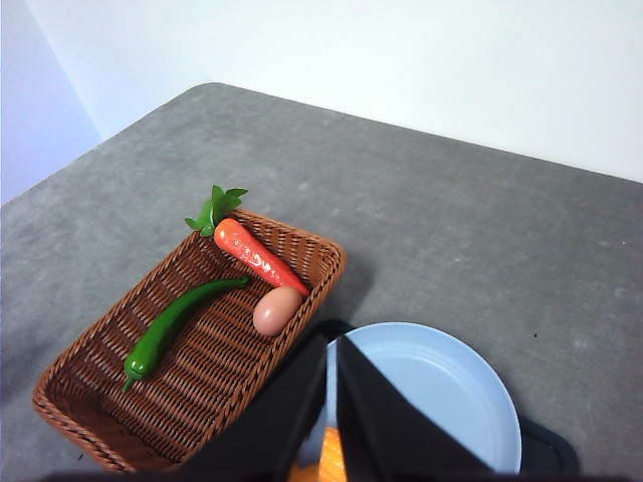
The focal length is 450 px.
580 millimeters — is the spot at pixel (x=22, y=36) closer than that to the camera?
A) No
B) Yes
A) No
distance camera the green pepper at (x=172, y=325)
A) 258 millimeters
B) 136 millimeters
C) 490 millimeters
C) 490 millimeters
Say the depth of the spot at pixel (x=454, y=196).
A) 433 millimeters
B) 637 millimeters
B) 637 millimeters
